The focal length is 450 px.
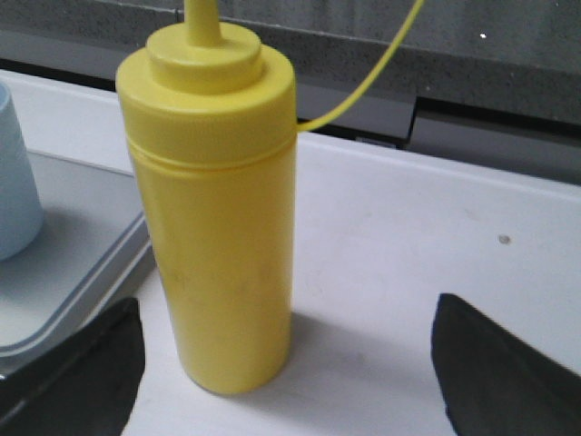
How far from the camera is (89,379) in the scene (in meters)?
0.086

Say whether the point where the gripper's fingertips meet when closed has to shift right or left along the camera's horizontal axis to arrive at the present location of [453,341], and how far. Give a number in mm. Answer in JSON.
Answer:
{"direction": "right", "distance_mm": 35}

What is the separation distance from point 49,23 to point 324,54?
294mm

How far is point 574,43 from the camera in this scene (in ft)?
1.244

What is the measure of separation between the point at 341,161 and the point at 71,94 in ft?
1.020

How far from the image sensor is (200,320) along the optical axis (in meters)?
0.193

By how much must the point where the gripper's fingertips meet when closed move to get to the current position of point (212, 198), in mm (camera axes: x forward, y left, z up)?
(33, 28, 35)

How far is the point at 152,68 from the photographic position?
0.465 ft

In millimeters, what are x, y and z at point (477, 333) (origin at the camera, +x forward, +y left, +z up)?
(93, -39, -26)

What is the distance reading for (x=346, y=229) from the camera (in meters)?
0.337

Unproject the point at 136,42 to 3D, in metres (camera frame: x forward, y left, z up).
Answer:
(0.447, 0.150, 0.164)

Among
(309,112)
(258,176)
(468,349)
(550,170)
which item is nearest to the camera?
(468,349)

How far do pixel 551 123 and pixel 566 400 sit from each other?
1.223ft

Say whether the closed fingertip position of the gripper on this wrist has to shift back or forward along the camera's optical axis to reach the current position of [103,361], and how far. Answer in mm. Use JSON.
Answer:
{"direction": "back", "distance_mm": 25}

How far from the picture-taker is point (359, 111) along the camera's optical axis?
1.408ft

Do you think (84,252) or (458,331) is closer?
(458,331)

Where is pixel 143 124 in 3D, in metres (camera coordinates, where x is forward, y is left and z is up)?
(0.139, 0.045, 0.026)

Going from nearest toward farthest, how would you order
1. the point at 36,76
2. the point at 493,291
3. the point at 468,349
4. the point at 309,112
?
the point at 468,349 → the point at 493,291 → the point at 309,112 → the point at 36,76

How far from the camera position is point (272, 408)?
0.229 m

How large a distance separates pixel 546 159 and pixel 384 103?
5.82 inches

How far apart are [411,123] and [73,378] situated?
39.3 centimetres

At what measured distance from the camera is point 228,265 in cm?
17.1

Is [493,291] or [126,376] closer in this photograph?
[126,376]

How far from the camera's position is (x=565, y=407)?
0.067 meters

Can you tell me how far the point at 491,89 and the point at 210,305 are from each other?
0.952 feet

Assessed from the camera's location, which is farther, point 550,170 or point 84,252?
point 550,170

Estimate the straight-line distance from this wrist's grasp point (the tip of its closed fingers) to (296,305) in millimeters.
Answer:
167
